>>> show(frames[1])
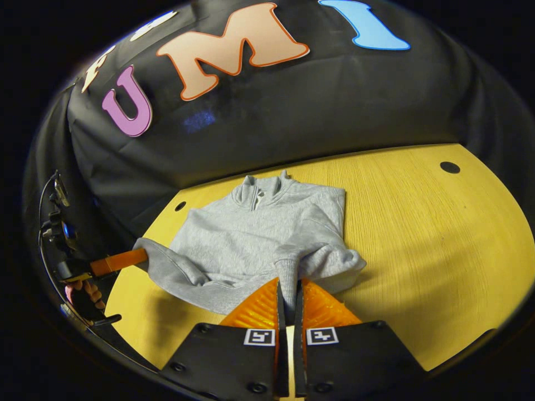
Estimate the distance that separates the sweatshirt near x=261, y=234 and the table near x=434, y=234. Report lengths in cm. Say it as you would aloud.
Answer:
Thirty centimetres.
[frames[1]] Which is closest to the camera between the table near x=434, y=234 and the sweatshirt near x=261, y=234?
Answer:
The table.
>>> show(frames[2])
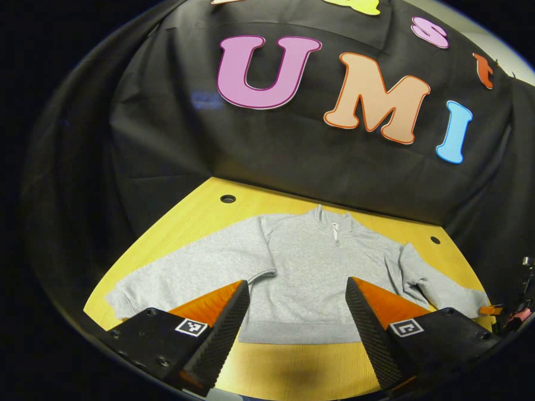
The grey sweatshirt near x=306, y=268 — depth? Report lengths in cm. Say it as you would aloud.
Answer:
Forty-two centimetres.
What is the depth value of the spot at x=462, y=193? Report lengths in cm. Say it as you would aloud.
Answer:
Forty-seven centimetres.
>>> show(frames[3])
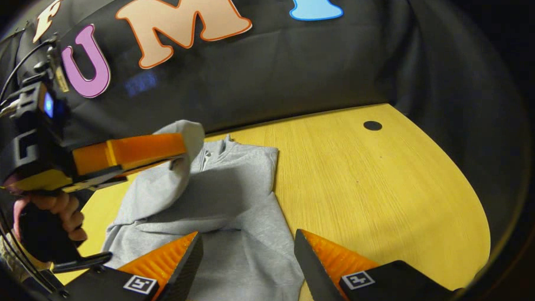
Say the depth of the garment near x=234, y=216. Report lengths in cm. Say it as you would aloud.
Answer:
Thirty centimetres.
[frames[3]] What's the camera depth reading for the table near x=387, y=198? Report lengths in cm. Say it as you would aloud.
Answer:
Twenty-nine centimetres.
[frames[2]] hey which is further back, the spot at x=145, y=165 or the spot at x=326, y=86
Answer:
The spot at x=145, y=165.
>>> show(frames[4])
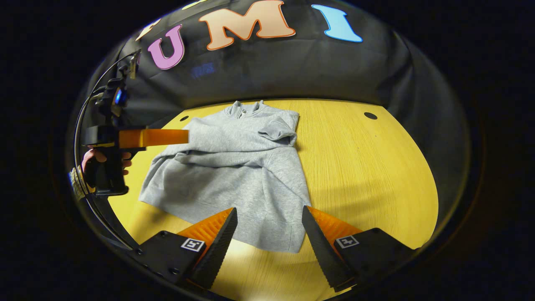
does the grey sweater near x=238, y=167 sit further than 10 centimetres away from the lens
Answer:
Yes.
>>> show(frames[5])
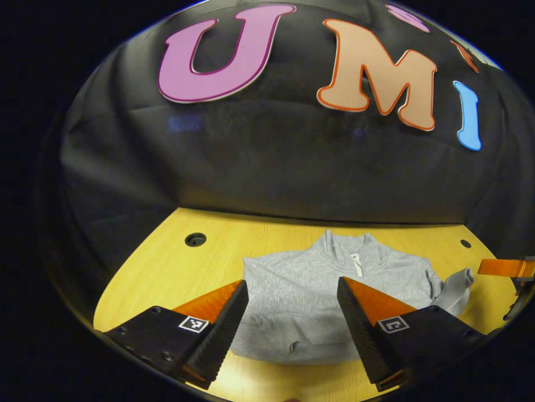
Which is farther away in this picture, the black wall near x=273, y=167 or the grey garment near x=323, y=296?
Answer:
The black wall.
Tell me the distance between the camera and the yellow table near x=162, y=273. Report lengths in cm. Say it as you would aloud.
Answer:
Twenty-nine centimetres.
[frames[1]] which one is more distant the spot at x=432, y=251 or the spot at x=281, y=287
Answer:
The spot at x=432, y=251.
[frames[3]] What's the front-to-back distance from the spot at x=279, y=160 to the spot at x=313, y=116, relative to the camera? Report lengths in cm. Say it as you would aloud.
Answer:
Sixteen centimetres.
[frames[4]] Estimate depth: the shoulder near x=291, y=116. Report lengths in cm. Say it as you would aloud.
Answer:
Thirty-seven centimetres.
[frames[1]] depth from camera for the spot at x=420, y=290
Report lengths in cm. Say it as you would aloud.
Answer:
Thirteen centimetres.
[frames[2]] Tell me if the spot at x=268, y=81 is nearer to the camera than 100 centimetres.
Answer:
Yes.
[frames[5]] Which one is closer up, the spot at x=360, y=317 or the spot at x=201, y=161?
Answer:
The spot at x=360, y=317.
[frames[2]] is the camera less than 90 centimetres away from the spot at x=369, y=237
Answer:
Yes.
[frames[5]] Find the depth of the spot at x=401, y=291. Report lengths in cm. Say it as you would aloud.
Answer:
Twenty-three centimetres.
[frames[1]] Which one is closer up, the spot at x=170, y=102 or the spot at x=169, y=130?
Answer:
The spot at x=170, y=102.
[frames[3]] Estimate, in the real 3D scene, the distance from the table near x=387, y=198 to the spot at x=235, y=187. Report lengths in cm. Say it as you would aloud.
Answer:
Thirty centimetres.
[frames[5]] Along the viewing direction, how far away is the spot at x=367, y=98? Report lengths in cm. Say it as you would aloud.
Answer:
Twenty-six centimetres.
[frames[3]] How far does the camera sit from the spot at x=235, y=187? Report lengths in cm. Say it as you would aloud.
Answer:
Thirty-seven centimetres.
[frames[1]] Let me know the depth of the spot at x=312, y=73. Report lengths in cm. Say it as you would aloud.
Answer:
Thirty-three centimetres.
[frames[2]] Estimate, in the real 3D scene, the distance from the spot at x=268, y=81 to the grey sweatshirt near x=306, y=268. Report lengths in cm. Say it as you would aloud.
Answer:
Sixty centimetres.
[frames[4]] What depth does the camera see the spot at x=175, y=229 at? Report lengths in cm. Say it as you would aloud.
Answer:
Eighteen centimetres.
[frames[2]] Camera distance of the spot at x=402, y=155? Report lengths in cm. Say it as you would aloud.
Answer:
Fifty centimetres.
